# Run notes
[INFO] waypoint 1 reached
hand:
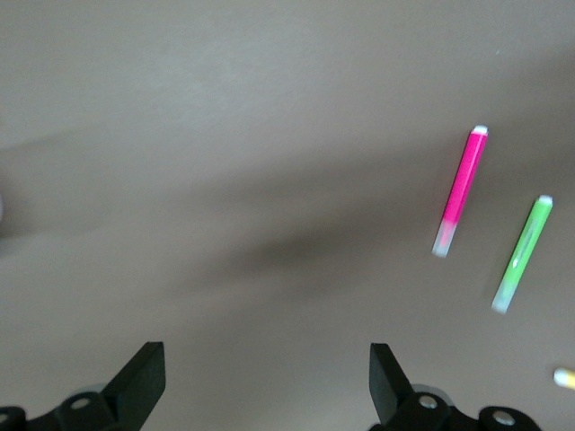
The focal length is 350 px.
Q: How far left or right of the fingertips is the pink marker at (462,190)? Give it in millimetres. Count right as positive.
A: 176
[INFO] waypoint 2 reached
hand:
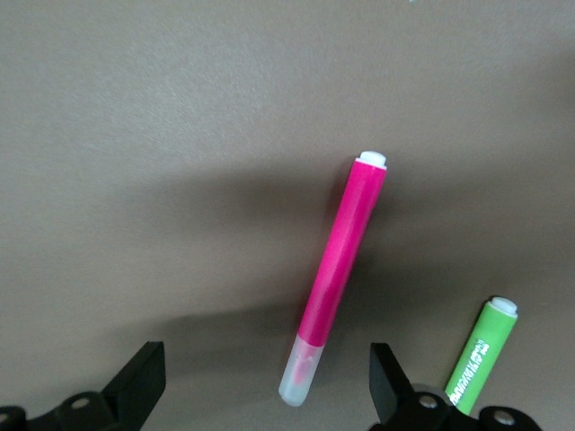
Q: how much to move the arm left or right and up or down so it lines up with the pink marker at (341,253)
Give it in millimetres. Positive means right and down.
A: (33, -48)
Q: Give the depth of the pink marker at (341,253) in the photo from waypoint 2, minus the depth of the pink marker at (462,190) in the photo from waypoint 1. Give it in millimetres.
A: -182
